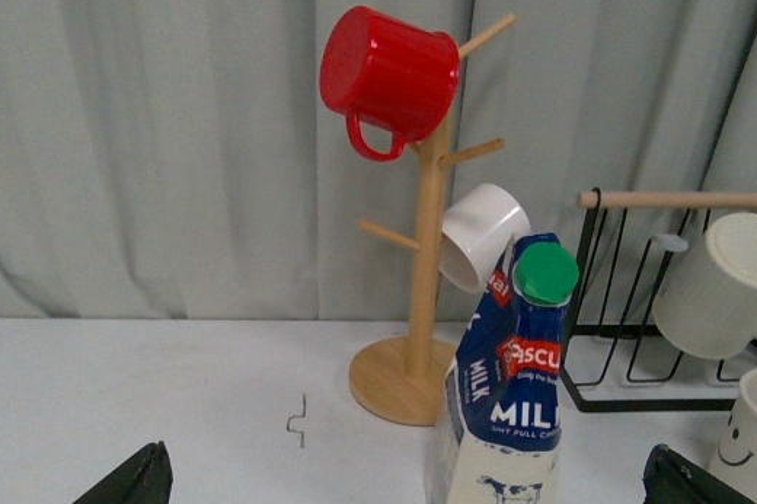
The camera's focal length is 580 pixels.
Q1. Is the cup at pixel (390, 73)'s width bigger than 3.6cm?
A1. Yes.

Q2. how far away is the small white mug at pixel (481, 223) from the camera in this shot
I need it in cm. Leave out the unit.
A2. 45.9

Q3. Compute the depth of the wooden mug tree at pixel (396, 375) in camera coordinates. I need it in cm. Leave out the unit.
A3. 52.8

